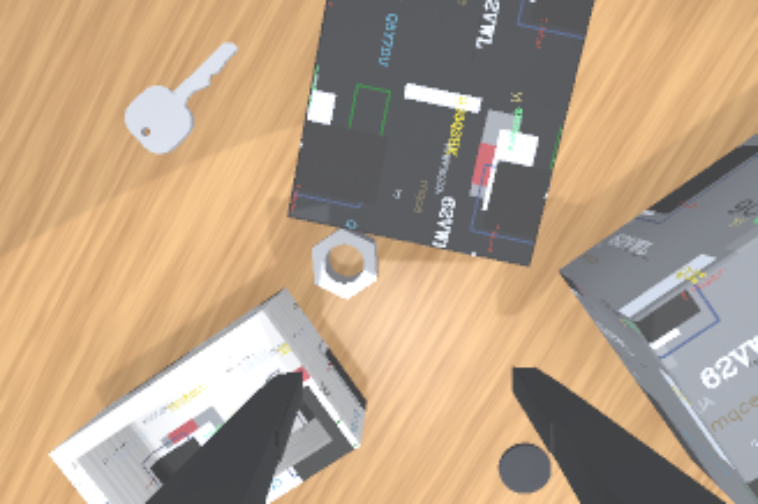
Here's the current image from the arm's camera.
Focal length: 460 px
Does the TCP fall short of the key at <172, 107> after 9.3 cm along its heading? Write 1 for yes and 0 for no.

0

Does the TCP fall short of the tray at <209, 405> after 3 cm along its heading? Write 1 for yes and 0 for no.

1

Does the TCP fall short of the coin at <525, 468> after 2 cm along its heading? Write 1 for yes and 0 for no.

1

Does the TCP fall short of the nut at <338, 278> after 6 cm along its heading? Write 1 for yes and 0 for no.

0

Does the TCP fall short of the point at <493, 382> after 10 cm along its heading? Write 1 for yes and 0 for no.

0

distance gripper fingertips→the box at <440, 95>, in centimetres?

10.0 cm away.

